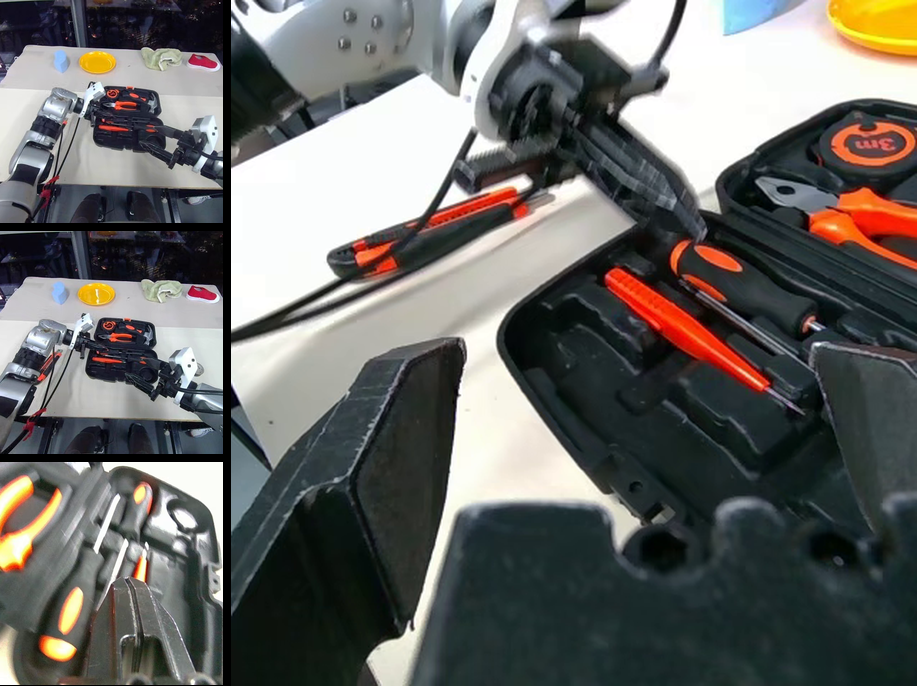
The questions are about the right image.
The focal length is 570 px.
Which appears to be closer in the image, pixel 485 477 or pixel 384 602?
pixel 384 602

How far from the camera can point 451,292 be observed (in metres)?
0.350

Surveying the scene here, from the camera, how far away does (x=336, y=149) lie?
21.67 inches

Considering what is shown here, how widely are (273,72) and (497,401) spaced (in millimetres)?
170

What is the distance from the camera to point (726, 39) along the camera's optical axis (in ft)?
1.702

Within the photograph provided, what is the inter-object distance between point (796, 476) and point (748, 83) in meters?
0.357

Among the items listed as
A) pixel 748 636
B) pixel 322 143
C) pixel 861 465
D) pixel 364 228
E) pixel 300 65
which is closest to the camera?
pixel 748 636

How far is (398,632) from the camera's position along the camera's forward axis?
68 mm

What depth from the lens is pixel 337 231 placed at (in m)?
0.436

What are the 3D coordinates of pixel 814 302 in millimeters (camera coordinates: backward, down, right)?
(-248, -18, 107)

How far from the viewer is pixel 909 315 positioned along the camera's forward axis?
8.93 inches

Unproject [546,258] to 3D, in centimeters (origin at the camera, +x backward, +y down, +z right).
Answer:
(-35.0, -5.1, -1.6)

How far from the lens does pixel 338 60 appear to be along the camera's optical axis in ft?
0.813

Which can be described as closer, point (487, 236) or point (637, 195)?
point (637, 195)

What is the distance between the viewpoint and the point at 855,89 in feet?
1.321

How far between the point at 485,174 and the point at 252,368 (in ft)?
0.649

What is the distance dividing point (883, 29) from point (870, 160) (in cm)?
23.0

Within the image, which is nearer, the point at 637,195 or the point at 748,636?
the point at 748,636

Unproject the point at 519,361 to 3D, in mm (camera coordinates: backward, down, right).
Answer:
(-271, 8, -25)

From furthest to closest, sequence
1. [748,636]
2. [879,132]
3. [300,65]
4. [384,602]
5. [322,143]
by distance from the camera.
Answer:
1. [322,143]
2. [879,132]
3. [300,65]
4. [384,602]
5. [748,636]

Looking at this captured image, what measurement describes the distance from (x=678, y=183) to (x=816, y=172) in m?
0.092

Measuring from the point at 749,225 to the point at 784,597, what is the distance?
27.2 cm

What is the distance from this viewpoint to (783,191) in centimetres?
30.8
